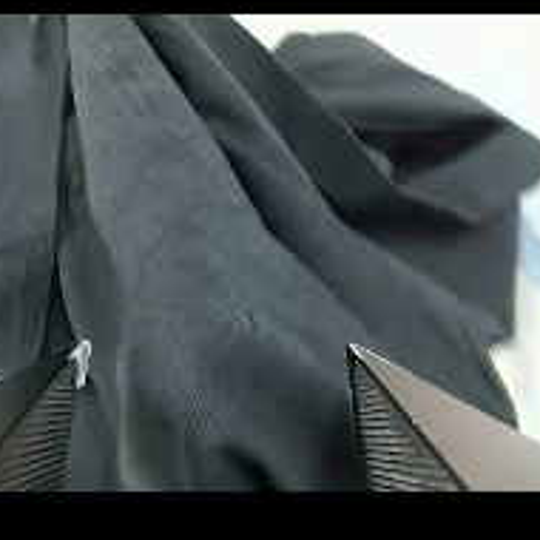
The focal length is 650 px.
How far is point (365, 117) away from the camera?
431mm

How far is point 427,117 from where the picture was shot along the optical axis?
42.0 centimetres

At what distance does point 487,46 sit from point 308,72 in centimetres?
13.1

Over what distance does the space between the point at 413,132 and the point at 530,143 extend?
0.220 feet

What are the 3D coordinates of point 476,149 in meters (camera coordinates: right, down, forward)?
(0.124, -0.073, 0.412)

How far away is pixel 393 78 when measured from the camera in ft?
1.510

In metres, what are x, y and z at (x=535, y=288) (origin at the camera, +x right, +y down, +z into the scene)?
(0.147, 0.011, 0.377)

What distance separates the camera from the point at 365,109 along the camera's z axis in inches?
17.00

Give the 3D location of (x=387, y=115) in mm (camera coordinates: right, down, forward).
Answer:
(75, -99, 428)

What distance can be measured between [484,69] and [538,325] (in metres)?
0.210

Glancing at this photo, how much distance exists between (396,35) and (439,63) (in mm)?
51

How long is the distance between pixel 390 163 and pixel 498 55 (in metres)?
0.135

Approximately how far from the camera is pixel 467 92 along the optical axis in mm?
473

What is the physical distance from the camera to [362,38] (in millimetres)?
516

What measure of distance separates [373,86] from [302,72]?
0.194ft

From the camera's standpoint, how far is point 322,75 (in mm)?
482

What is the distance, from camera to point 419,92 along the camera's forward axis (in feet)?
1.429

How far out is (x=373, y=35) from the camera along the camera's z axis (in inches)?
21.06
